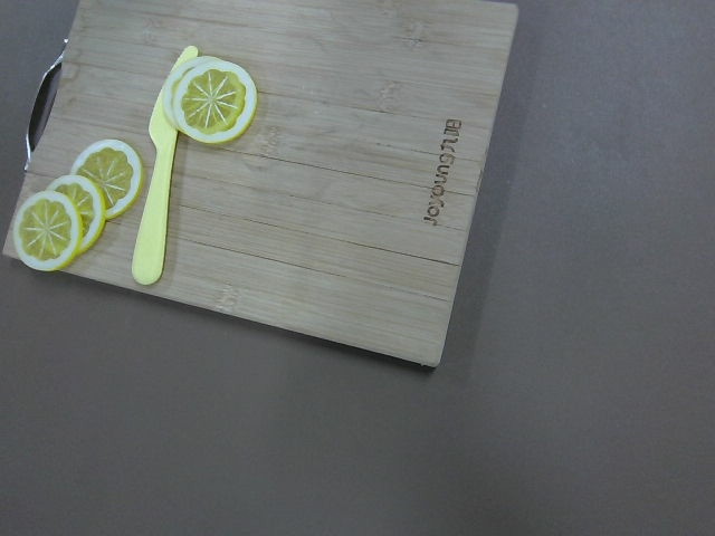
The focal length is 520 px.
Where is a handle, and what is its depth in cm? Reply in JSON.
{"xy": [148, 261], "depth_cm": 35.2}
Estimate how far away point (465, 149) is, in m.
0.326
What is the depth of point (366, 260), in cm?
32.9
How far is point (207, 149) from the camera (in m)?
0.361
